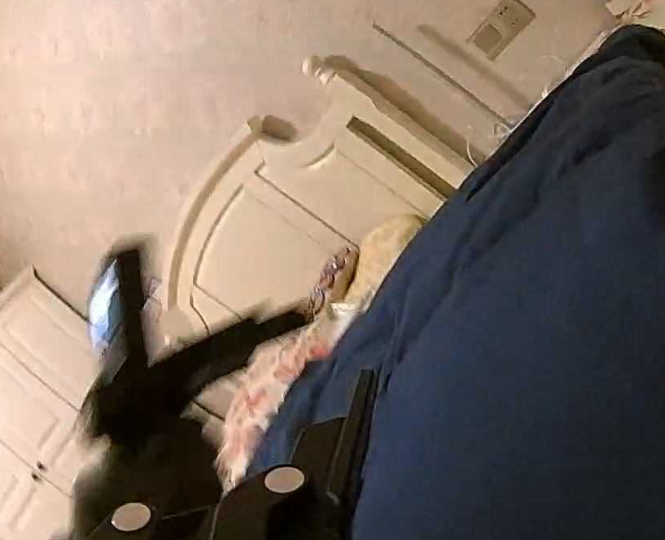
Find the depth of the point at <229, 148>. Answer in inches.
61.8 in
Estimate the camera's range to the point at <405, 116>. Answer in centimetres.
135.4 cm
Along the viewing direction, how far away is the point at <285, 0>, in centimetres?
130.1 cm
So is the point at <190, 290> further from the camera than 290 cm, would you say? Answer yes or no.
no
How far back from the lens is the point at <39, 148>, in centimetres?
198.3 cm
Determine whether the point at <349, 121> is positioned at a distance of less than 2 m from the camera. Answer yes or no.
yes
